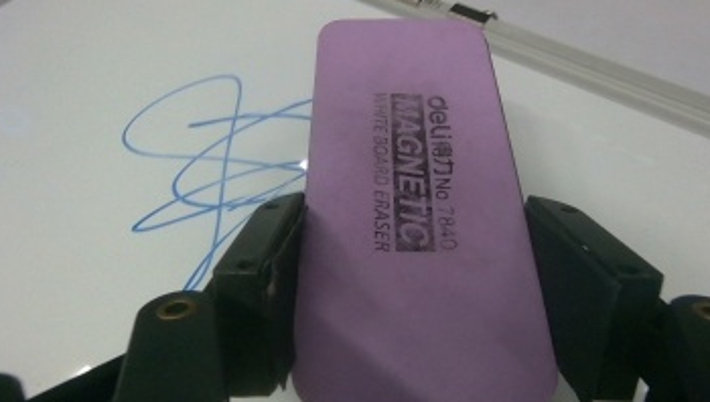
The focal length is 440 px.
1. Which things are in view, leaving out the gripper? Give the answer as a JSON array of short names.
["whiteboard", "whiteboard eraser", "blue scribble"]
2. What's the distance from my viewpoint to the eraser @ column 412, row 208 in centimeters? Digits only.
9.5
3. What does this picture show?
A black gripper holds a purple Deli magnetic whiteboard eraser at a whiteboard with blue scribbled lines on it.
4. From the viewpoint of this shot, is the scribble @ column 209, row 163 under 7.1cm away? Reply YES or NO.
NO
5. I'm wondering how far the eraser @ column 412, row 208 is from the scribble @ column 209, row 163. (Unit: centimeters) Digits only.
10.8
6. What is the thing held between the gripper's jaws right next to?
A blue scribble
